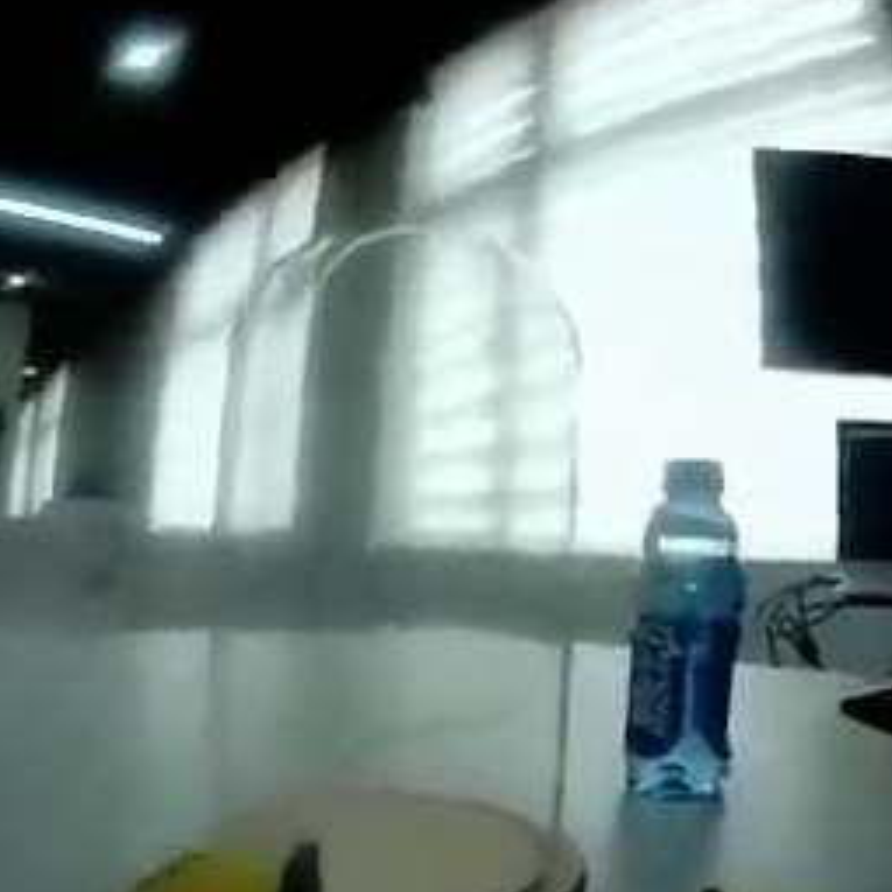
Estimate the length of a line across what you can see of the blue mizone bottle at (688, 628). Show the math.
Actual size ≈ 6.7 cm
Opposite edges: (636, 624), (741, 633)
Apparent size = √((741 - 636)² + (633 - 624)²) = 105 px
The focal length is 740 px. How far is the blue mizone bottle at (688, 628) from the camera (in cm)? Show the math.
Distance from the camera = focal length × actual size / apparent size = 740 × 6.7 / 105 = 47.2 cm
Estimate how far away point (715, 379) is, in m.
1.64
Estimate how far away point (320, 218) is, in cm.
289.3
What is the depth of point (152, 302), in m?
4.19
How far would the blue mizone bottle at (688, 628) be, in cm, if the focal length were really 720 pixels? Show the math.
Distance from the camera = focal length × actual size / apparent size = 720 × 6.7 / 105 = 45.9 cm
